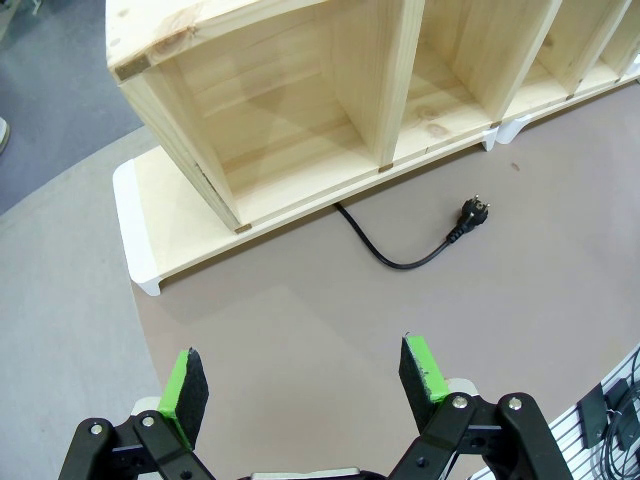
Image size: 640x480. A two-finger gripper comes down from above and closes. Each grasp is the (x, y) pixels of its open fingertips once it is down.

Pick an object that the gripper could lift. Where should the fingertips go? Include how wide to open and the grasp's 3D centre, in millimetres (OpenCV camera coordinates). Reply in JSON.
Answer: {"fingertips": [[451, 209], [491, 220]], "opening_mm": 61, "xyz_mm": [211, -42, 474]}

